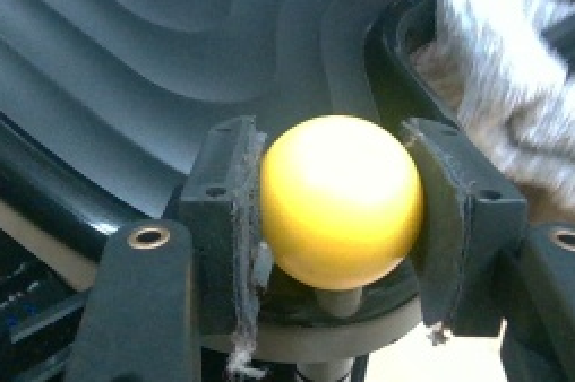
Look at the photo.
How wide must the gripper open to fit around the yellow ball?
2.9 cm
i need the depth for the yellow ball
8.5 cm
